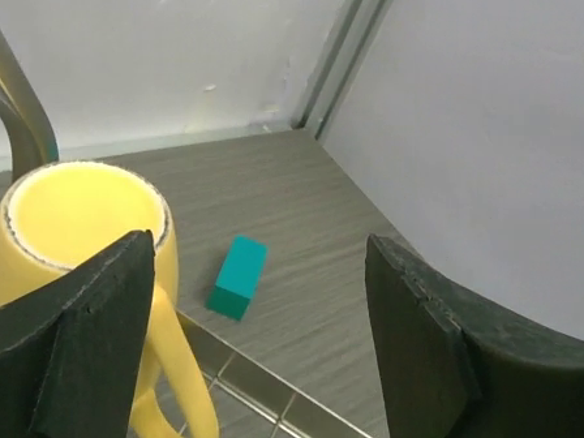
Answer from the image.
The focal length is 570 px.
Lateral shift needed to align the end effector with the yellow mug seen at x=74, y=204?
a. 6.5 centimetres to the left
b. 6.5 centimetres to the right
a
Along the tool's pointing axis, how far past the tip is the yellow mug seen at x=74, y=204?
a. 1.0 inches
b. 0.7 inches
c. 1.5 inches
c
